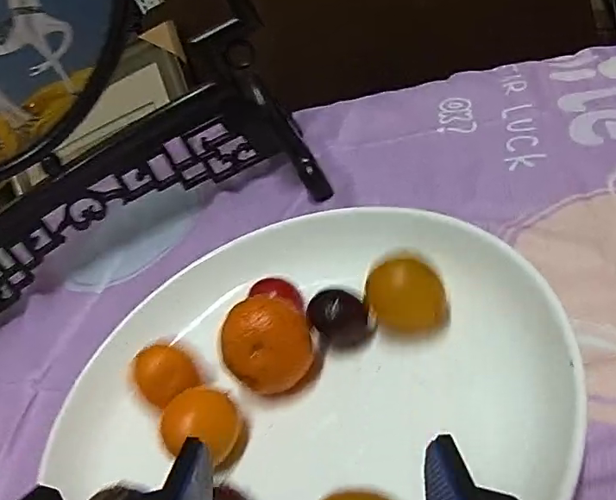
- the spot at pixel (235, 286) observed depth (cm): 31.2
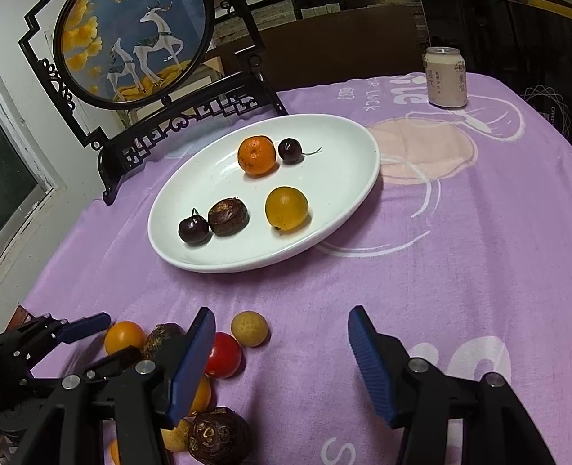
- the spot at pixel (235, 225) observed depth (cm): 25.5
